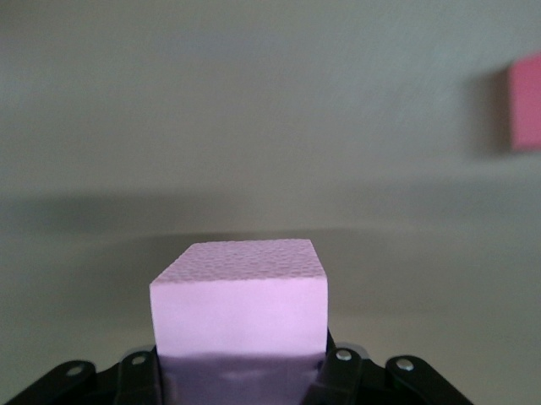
Euclidean the pink block at (239, 297)–the spot at pixel (16, 174):
21.3 centimetres.
estimated 3D distance, the spot at pixel (7, 207) to the spot at pixel (320, 118):
23.3 centimetres.
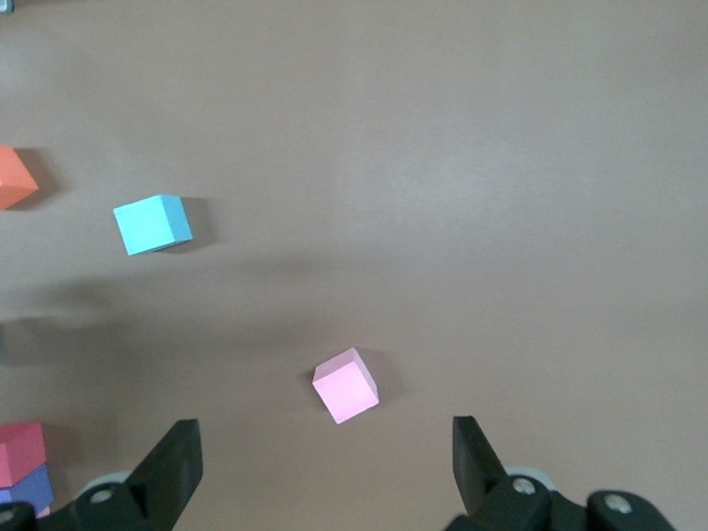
Euclidean the spot at pixel (13, 198)–the orange block at (16, 177):
3.7 centimetres.
estimated 3D distance, the light blue block at (152, 224) to the pink block at (346, 385):
30.3 centimetres.
